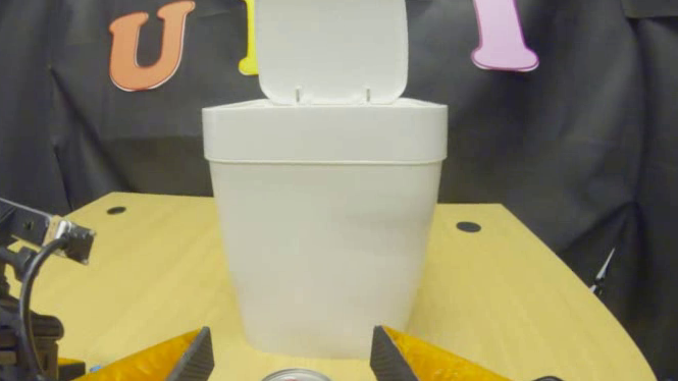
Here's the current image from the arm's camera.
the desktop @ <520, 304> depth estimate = 392 mm
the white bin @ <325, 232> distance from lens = 257 mm
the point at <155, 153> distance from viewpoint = 809 mm
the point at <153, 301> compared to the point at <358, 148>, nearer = the point at <358, 148>
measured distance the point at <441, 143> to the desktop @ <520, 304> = 331 mm
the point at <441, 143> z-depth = 234 mm
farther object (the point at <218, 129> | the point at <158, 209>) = the point at <158, 209>
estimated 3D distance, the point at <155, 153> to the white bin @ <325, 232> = 763 mm
